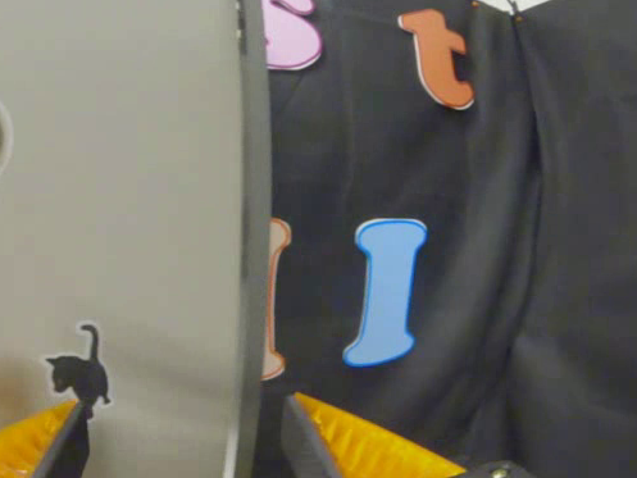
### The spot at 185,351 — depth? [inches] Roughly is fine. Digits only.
9

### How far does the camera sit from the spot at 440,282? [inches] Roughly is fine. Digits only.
33

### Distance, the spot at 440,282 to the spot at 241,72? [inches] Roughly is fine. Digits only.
27

